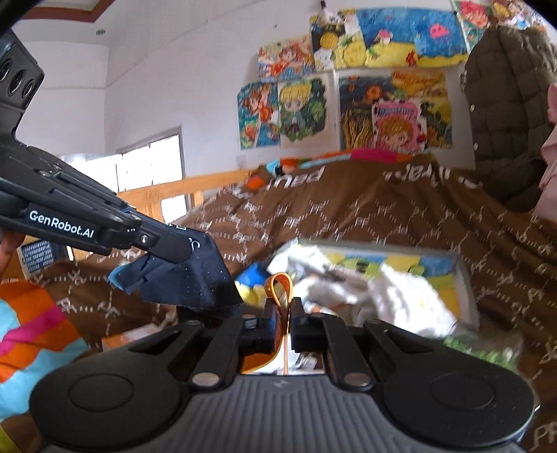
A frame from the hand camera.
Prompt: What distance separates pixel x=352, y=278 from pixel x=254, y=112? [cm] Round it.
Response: I'd say 119 centimeters.

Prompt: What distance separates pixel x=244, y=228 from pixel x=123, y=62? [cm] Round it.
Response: I'd say 237 centimeters.

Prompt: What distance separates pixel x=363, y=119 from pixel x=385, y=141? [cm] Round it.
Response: I'd say 14 centimeters.

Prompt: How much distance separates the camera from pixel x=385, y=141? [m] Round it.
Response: The camera is 1.02 meters from pixel x=385, y=141.

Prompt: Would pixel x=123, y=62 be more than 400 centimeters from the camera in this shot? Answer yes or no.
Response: no

